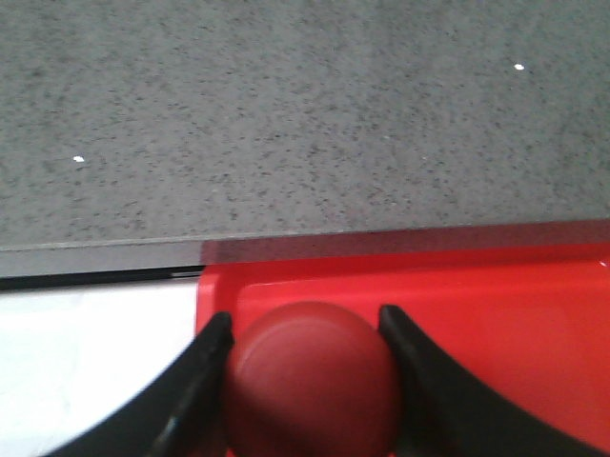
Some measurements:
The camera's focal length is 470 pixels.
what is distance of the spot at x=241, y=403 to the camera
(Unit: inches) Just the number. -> 3.5
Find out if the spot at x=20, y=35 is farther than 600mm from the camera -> no
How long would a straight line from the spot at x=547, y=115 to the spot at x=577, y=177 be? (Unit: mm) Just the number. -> 51
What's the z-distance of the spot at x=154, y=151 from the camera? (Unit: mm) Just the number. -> 315
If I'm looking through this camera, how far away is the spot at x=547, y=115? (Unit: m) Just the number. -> 0.321
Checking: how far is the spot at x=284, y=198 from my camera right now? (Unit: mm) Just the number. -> 296
